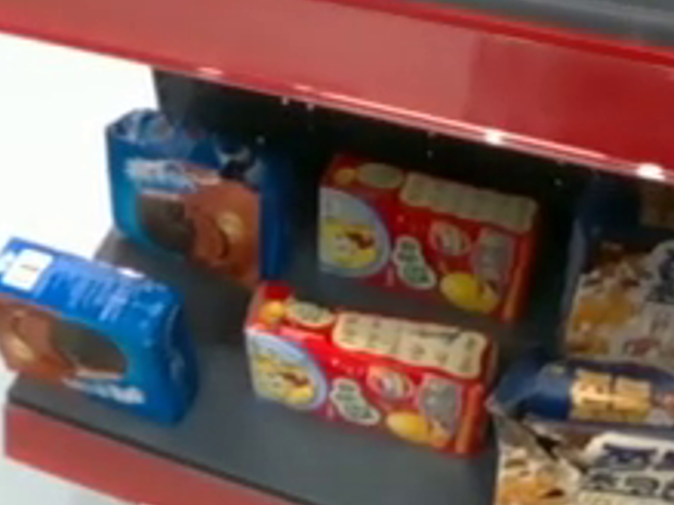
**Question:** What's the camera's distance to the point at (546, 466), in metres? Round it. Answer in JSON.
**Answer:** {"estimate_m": 0.53}

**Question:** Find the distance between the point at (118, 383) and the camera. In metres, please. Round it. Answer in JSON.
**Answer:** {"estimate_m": 0.64}

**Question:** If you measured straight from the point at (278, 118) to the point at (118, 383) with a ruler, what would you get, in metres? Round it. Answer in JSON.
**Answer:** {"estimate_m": 0.21}

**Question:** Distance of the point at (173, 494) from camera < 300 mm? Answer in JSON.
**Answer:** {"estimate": false}

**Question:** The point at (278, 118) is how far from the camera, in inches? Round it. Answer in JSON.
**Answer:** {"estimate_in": 27}

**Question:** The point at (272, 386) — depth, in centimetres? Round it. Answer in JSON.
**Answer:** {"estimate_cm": 65}

